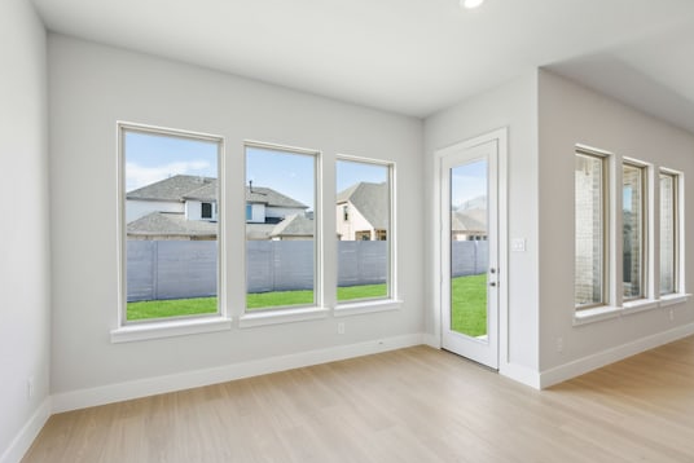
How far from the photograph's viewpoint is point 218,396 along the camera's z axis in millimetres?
2686

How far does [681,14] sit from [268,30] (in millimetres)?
2888

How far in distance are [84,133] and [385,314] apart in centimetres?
338

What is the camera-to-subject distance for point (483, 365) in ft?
11.2

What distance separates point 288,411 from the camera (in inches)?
96.9

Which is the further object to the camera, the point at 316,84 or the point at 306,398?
the point at 316,84

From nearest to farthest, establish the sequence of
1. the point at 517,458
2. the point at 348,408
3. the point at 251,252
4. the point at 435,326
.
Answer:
1. the point at 517,458
2. the point at 348,408
3. the point at 251,252
4. the point at 435,326

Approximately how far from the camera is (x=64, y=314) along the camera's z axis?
240cm

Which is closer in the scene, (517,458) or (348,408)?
(517,458)

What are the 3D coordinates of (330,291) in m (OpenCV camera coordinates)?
(-0.19, 0.67, 3.62)

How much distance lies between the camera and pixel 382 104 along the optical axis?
3.90 m

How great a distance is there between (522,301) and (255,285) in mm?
2584

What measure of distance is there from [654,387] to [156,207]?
186 inches

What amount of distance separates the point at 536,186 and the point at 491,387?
1845 mm

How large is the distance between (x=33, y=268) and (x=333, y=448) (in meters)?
2.29

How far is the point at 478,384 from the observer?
3005mm

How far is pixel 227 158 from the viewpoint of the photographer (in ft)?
10.2

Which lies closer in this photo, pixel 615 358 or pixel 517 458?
pixel 517 458

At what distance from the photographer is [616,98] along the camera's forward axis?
3.77 metres

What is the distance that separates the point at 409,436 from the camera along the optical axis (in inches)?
85.6

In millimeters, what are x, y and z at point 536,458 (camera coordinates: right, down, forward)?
(1128, 1360, 1954)

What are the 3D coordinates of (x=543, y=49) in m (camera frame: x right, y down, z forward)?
(1.58, -1.46, 2.82)

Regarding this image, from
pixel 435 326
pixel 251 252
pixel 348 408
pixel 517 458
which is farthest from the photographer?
pixel 435 326
